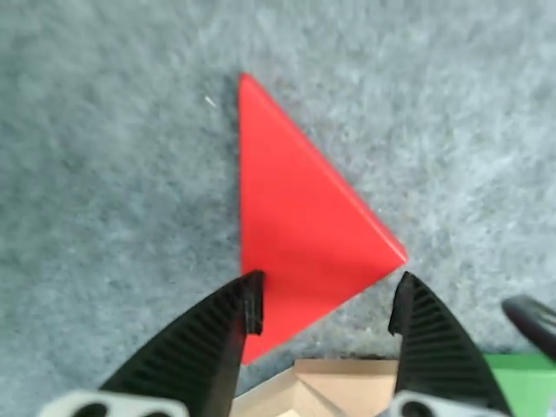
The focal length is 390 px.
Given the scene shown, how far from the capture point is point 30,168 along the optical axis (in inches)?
4.55

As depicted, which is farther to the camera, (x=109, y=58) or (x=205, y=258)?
(x=205, y=258)

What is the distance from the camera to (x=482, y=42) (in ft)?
0.33

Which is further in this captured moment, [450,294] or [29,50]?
[450,294]

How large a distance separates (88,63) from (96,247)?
5.6cm

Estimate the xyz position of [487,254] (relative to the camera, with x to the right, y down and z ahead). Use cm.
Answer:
(6.3, 1.5, 12.5)

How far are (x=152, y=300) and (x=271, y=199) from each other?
0.190 feet

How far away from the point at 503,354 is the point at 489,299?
2.6cm

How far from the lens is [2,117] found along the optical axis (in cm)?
11.0

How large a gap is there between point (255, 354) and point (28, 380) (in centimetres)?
9.0

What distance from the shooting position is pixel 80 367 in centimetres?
14.7

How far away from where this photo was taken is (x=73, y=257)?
5.02 inches

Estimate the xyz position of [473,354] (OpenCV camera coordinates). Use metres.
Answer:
(0.040, 0.032, 0.086)

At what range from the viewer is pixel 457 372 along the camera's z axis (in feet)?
0.27

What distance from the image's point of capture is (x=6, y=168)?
0.12 metres

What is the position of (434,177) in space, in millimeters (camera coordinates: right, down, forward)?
(43, -9, 115)

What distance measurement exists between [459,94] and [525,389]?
106mm

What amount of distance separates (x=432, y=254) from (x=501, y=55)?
6.0cm

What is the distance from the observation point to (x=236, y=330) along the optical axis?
101 millimetres

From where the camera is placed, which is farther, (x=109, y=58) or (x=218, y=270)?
(x=218, y=270)

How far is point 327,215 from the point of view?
0.11 m
